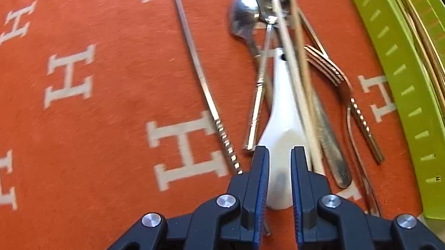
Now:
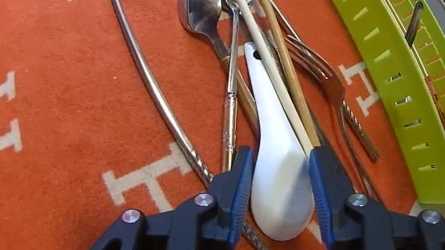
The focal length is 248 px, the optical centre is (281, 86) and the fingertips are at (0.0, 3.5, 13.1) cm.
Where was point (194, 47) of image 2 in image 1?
[234, 46]
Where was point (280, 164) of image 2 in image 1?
[280, 136]
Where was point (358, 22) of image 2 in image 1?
[381, 39]
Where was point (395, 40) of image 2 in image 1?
[410, 56]
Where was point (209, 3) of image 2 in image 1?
[251, 15]
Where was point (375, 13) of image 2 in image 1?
[394, 31]
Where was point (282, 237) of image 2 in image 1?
[276, 206]
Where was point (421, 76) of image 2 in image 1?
[432, 91]
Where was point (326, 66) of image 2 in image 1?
[339, 72]
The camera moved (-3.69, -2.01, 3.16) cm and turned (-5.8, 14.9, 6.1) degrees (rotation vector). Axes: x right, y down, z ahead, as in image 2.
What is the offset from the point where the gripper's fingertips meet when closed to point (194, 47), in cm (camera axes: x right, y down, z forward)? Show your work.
Same point in image 1: (234, 46)
Lens distortion: too large to triangulate
Depth: about 14.0 cm
Right of the camera: about -5.2 cm
Down from the camera: about -2.4 cm
From the fingertips = (right, down, depth) - fingertips = (-5.2, -2.4, 14.0) - (0.0, 3.5, 13.1) = (-5.2, -5.9, 0.9) cm
Between the fingers? no
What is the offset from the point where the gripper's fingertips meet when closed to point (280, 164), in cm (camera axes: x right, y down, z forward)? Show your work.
Same point in image 1: (280, 136)
Lens distortion: small
With the camera's turn undone = (280, 136) rotated by (5.8, -14.9, -6.1) degrees = (219, 115)
Shift in x = 219 - 280 = -61 px
Pixels from centre = 219 - 281 = -62 px
Depth = (focal length * move right - pixels from centre * move ahead) / shift = (248 * (-3.69) - (-62) * 3.16) / (-61) = (-915.12 - (-195.92)) / (-61) = -719.2 / (-61) = 11.8 cm
Right of the camera = (x - centre x) * depth / focal length = (280 - 281) * 11.8 / 248 = 0.0 cm
Down from the camera = (y - centre y) * depth / focal length = (164 - 86) * 11.8 / 248 = 3.7 cm
From the fingertips = (right, down, depth) - fingertips = (0.0, 3.7, 11.8) - (0.0, 3.5, 13.1) = (0.0, 0.2, -1.3) cm
Between the fingers? yes
